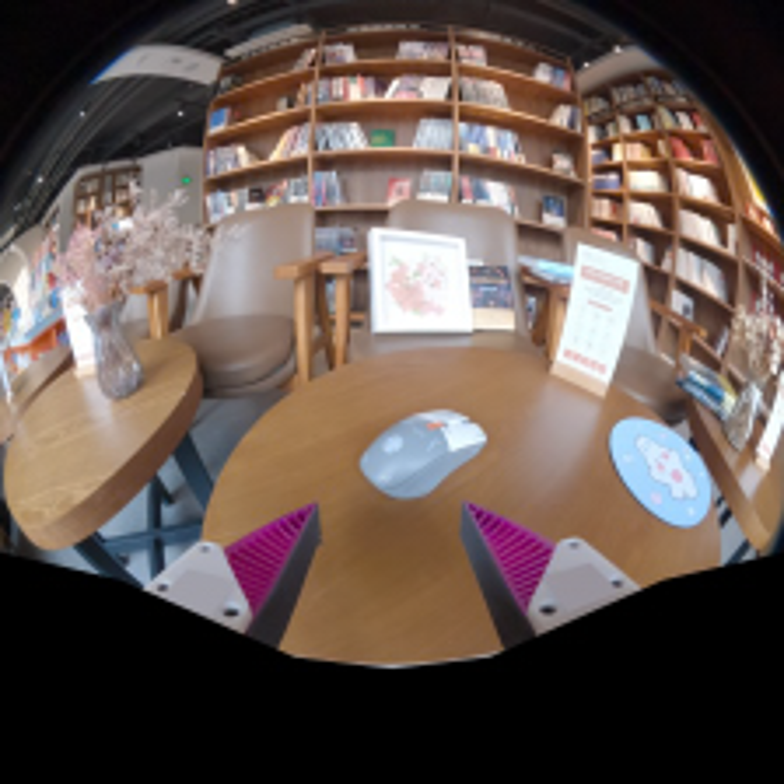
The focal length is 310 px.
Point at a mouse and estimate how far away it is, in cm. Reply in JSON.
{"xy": [418, 453], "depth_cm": 24.9}
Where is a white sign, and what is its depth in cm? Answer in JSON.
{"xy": [607, 285], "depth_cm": 34.2}
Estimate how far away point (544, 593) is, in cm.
6.9
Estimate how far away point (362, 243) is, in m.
1.778
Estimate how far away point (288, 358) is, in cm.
80.3
